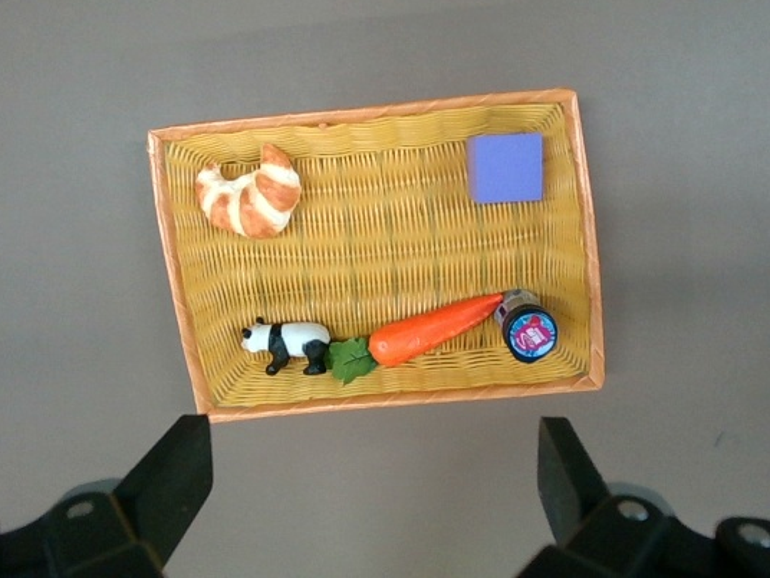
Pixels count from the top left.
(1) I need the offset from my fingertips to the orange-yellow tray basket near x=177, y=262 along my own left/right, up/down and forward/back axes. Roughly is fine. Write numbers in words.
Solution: two hundred ten millimetres to the left / nine millimetres up / three hundred sixty-two millimetres forward
